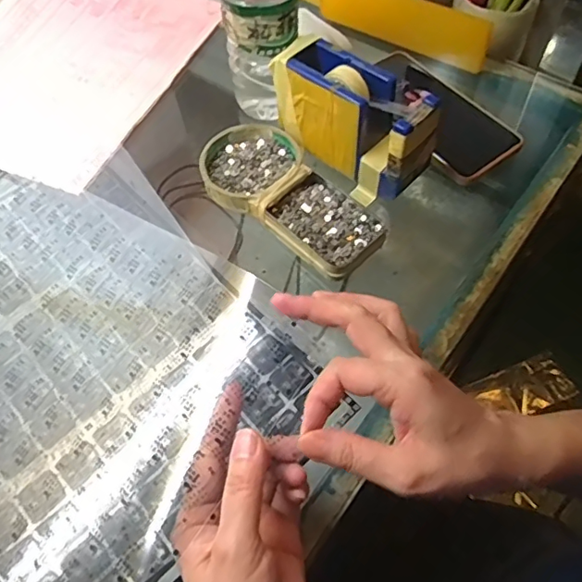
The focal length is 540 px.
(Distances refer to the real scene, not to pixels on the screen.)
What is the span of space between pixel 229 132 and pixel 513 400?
961mm

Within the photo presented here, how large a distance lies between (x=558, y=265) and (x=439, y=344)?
0.901 m

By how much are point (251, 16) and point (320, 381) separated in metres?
0.295

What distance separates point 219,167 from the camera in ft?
1.523

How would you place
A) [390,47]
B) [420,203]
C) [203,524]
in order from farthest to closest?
[420,203], [390,47], [203,524]

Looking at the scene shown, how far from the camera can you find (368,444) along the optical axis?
0.928 feet

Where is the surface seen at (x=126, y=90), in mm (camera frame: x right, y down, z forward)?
(-163, -199, 538)

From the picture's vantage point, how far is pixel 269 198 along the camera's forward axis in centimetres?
43.1

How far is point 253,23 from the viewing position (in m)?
0.422

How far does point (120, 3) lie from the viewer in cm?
62.5

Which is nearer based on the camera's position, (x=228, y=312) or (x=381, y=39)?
(x=228, y=312)

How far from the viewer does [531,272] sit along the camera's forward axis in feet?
3.831

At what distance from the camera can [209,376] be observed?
37.4 centimetres

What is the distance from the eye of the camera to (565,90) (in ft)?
1.695

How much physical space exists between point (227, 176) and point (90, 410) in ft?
0.709

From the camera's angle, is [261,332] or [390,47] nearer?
[261,332]

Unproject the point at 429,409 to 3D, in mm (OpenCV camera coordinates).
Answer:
(71, 61, 274)

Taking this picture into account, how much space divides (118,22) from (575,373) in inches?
47.47

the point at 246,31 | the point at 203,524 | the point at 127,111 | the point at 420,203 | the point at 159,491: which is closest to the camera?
the point at 203,524

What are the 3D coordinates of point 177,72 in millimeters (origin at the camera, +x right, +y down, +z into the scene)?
(-116, -224, 553)

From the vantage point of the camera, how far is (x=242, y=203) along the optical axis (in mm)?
440

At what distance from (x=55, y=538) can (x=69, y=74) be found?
455 mm

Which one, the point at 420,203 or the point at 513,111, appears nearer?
the point at 513,111
